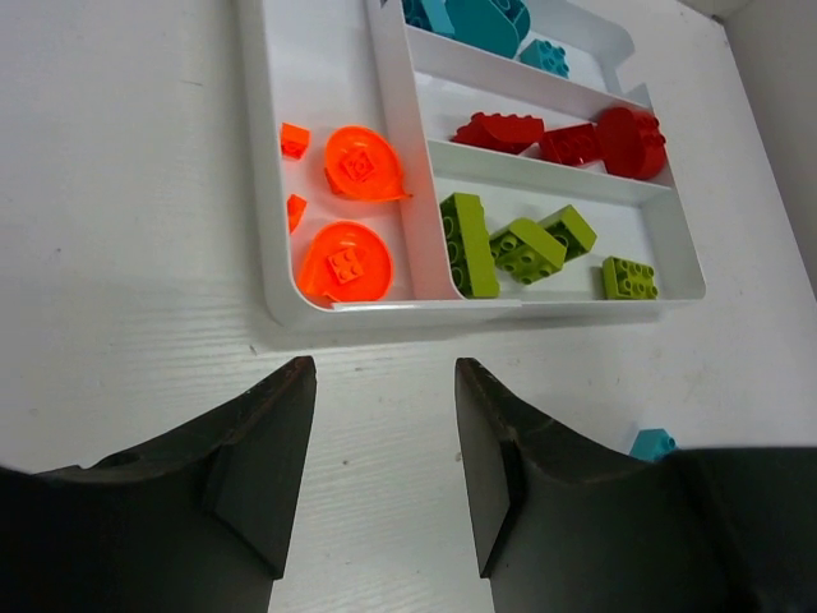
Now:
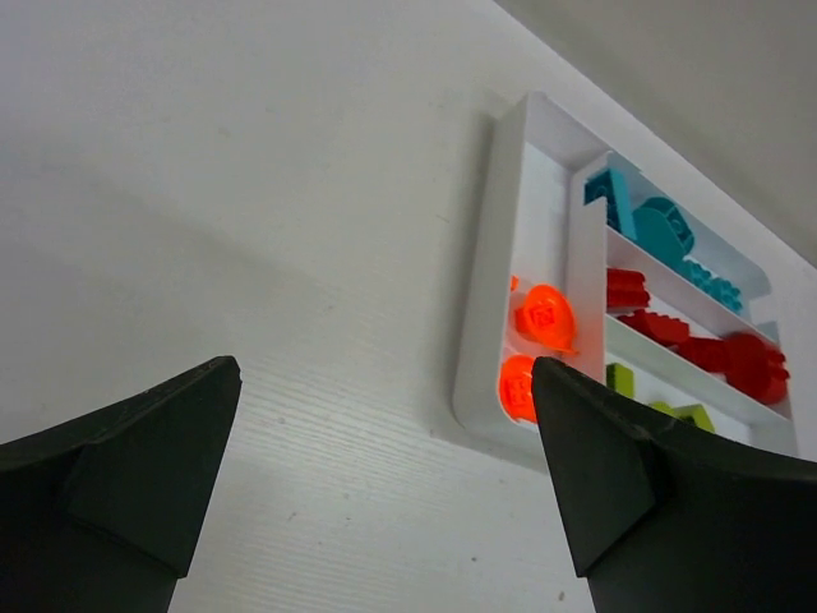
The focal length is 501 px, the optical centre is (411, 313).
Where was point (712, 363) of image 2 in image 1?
[580, 154]
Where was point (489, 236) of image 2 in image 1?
[254, 87]
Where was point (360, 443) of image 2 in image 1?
[159, 396]
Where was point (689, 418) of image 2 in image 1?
[559, 224]
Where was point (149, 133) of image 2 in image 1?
out of view
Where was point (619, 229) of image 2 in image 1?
[429, 26]
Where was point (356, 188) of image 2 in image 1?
[40, 76]
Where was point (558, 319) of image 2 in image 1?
[377, 163]
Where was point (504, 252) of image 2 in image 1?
[268, 102]
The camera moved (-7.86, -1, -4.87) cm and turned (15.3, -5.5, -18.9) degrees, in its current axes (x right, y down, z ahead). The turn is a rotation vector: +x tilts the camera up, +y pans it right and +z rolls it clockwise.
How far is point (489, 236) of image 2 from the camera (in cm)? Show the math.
Match in image 1: (254, 87)
Lens distortion: small
Corrected for the turn = (254, 87) rotated by (-15.3, 5.5, 18.9) degrees = (368, 208)
Shift in x = 368 - 489 = -121 px
Pixels from centre = 368 - 411 = -43 px
Depth = (focal length · move right - pixels from centre · move ahead) / shift = (501 · (-7.86) - (-43) · (-4.87)) / (-121) = (-3937.86 - 209.41) / (-121) = -4147.27 / (-121) = 34.3 cm
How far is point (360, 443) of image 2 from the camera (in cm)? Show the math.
Match in image 1: (159, 396)
Lens distortion: small
Corrected for the turn = (159, 396) rotated by (-15.3, 5.5, 18.9) degrees = (168, 450)
Shift in x = 168 - 360 = -192 px
Pixels from centre = 168 - 411 = -243 px
Depth = (focal length · move right - pixels from centre · move ahead) / shift = (501 · (-7.86) - (-243) · (-4.87)) / (-192) = (-3937.86 - 1183.41) / (-192) = -5121.27 / (-192) = 26.7 cm
